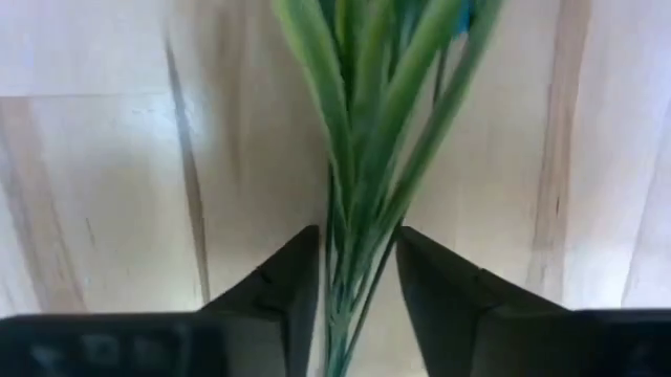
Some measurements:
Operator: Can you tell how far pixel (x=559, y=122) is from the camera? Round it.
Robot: 5 inches
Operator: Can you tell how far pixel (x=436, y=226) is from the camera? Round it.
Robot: 5 inches
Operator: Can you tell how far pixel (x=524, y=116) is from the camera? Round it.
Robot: 5 inches
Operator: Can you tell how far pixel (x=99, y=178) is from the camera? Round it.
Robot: 4 inches
